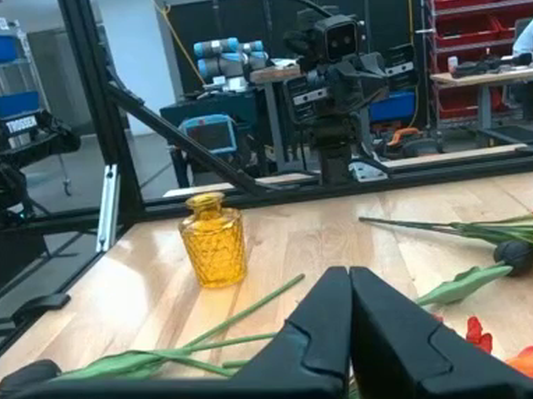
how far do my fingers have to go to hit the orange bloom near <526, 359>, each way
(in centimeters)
13.2 centimeters right, 14.1 centimeters down and 14.4 centimeters forward
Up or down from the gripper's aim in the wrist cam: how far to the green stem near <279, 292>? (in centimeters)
20.2 centimeters down
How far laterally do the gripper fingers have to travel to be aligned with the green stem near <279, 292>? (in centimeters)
4.2 centimeters left
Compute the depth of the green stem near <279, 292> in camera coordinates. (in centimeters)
48.5 centimeters
